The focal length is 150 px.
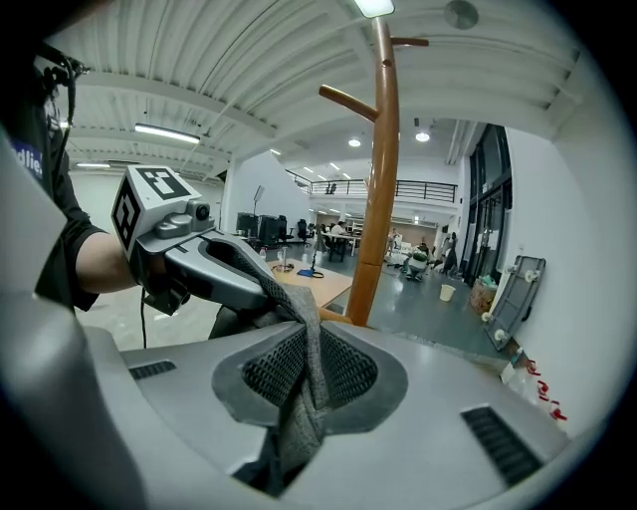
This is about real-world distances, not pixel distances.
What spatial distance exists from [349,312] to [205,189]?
245.86 inches

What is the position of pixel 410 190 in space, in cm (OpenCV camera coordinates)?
(341.6, -227.7, 483.3)

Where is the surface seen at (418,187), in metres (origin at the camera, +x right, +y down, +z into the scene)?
(3.651, -2.350, 4.642)

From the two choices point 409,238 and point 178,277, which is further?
point 409,238

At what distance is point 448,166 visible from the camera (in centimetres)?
372.7

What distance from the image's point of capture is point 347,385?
0.077 meters

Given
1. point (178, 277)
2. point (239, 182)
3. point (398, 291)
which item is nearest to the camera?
point (178, 277)

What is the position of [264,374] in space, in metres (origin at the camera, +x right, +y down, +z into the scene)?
(-0.030, 0.068, 0.068)

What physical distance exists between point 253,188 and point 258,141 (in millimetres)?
1502

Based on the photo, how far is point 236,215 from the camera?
3.547 meters

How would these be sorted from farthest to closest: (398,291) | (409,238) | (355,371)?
(409,238), (398,291), (355,371)

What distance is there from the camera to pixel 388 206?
164 millimetres

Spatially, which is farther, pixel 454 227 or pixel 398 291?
pixel 454 227

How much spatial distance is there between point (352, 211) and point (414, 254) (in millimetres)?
3437

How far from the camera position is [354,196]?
5657 mm

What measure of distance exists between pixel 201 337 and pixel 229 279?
183.2 cm

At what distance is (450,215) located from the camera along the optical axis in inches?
171.36

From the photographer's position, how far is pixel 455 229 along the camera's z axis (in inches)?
156.30

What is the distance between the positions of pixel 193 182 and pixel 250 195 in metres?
2.550

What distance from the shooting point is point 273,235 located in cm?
462.3

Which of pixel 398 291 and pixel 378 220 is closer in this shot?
pixel 378 220

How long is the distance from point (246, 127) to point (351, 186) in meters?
4.471

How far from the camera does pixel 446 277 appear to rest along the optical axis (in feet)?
11.404
